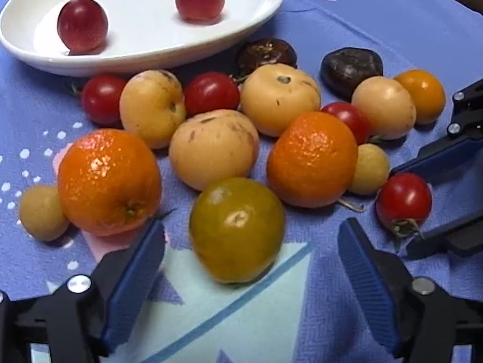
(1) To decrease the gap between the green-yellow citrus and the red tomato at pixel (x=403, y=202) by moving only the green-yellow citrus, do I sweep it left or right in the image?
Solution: right
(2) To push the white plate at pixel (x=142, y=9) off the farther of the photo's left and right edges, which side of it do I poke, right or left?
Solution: left
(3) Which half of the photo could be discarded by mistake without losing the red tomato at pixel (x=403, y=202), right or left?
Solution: left
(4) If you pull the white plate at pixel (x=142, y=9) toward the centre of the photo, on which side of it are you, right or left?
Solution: right
